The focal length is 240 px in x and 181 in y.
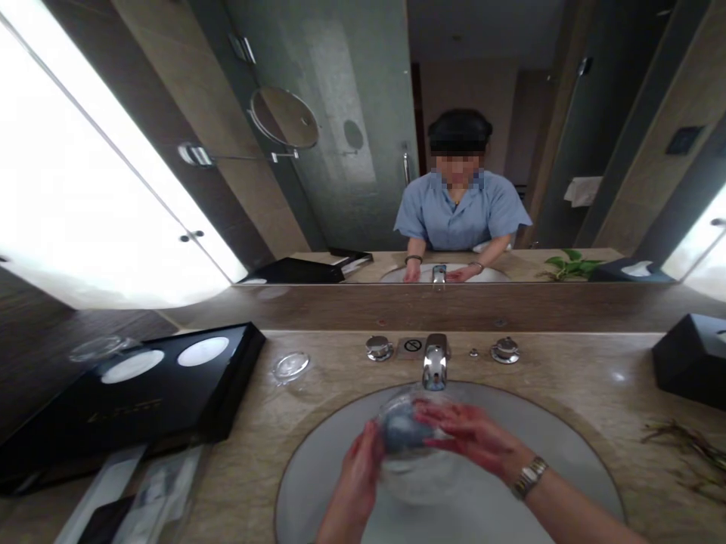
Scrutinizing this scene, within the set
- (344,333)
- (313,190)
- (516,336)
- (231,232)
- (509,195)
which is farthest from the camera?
(313,190)

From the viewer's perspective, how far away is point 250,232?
1048 millimetres

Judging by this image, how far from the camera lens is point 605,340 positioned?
0.426 m

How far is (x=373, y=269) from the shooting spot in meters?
1.001

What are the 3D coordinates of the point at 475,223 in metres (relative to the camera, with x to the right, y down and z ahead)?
(0.413, -0.241, 0.818)

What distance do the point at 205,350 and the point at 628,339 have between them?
93.7 cm

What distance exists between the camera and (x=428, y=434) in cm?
34.0

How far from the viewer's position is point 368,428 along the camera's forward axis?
0.397 metres

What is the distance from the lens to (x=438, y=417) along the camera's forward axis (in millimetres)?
356

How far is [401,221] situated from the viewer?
1.003 meters

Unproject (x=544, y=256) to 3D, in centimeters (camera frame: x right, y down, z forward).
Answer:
(74.0, -8.8, 83.4)

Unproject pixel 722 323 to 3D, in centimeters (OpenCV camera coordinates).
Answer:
(60.8, 12.1, 26.3)

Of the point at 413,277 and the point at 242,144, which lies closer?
the point at 413,277

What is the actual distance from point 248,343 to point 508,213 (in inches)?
36.07

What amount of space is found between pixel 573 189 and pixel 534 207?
35.0 cm

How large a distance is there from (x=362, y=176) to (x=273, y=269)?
1.128 m

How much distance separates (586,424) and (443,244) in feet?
2.689

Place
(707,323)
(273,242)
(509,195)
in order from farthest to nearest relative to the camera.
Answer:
(273,242) → (509,195) → (707,323)

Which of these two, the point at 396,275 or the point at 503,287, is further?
the point at 396,275

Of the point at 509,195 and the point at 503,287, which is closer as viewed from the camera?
the point at 503,287

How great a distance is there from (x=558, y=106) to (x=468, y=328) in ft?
7.167

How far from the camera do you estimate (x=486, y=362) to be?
1.532 feet

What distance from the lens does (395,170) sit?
54.73 inches
